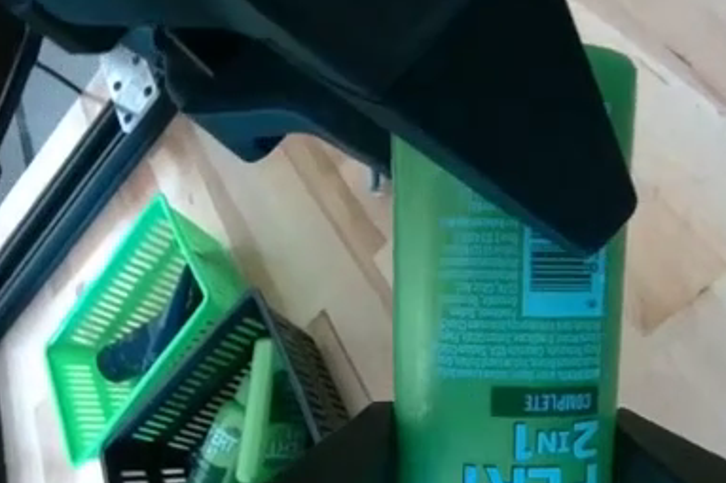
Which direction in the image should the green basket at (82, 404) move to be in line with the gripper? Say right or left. right
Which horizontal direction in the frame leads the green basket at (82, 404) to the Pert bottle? right
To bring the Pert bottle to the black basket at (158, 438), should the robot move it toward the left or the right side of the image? left
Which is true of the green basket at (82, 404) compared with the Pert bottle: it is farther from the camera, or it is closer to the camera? farther
